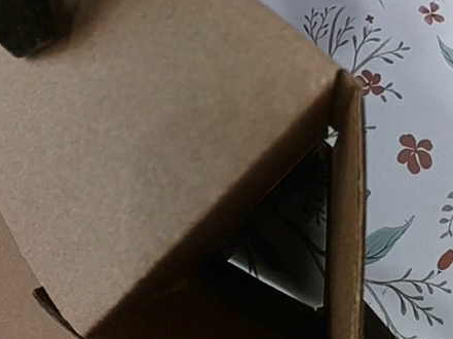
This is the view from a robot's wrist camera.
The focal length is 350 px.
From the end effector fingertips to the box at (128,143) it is 6.9 cm.
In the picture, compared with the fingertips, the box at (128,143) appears higher.
